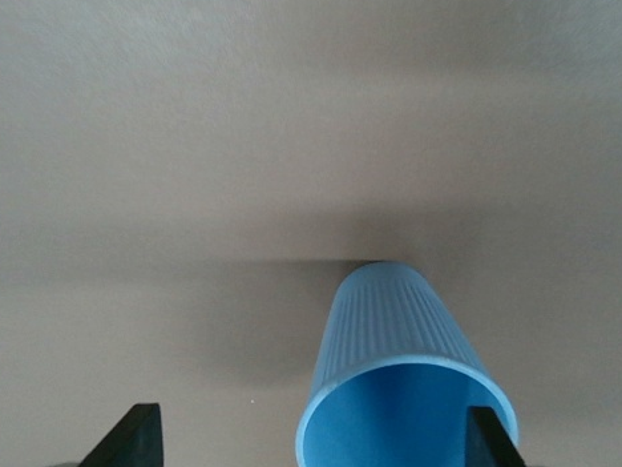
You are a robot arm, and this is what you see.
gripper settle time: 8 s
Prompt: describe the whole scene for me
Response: A single blue cup with vertical ribs sits on a plain, greyish-beige surface, its open rim toward the bottom of the frame. Two dark gripper fingertips poke in from the bottom edge, the right one overlapping the cup's opening. Soft shadows fall across the surface around the cup, and the rest is empty.

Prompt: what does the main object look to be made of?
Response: Plastic, by the look of it

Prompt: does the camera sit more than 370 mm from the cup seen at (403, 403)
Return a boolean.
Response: false

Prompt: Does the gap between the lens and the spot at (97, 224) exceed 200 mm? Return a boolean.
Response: true

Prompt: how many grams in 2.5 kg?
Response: 2500 g

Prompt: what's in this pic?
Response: A blue ribbed cup with its open end toward the camera, on a plain greyish-beige surface, with dark gripper fingertips at the bottom edge.

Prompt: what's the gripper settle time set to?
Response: The gripper settle time is 8 s.

